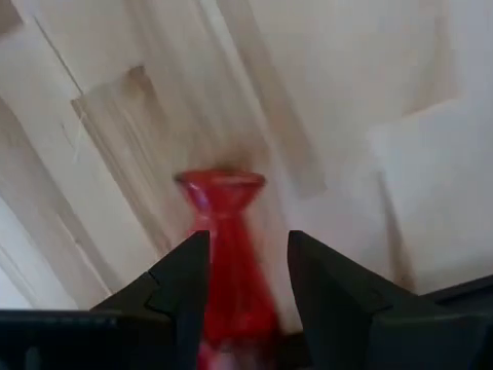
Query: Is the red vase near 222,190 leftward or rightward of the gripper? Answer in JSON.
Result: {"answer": "left"}
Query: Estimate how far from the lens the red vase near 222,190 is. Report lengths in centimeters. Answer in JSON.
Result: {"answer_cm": 15.5}
